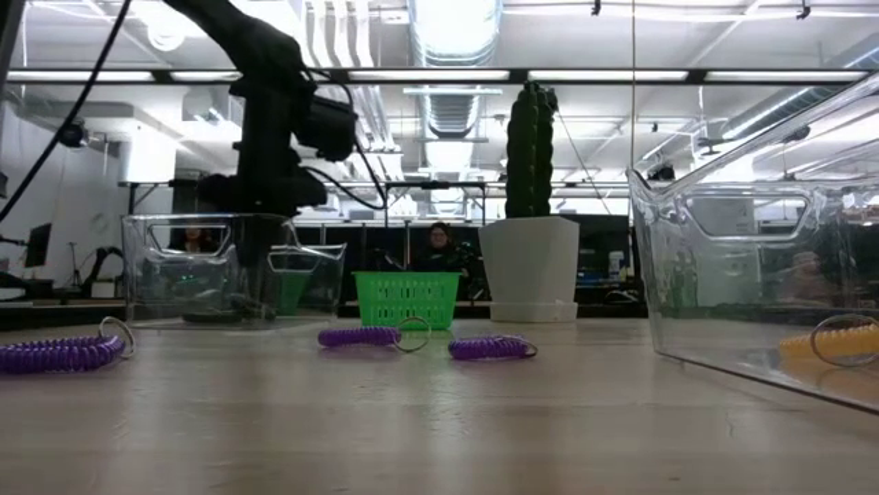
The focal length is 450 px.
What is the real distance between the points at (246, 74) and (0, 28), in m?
0.209
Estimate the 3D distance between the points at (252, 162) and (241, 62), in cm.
13.1
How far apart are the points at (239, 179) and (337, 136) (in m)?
0.129
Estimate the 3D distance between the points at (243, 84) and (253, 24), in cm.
7.3
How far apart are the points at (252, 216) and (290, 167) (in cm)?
8.4
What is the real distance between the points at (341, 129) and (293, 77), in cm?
8.1
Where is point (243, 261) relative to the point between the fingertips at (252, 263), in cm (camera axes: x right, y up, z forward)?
-1.2, 0.2, 0.4
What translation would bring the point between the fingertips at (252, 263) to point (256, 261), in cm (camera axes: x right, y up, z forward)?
1.1, 0.2, -1.4
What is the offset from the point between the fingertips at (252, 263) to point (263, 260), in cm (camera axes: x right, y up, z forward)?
1.6, 0.4, -0.7
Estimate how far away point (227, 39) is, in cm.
51.8
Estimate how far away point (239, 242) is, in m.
0.539
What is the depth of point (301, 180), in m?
0.480
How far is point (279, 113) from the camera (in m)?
0.530
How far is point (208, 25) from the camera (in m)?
0.515
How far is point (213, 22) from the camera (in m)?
0.508
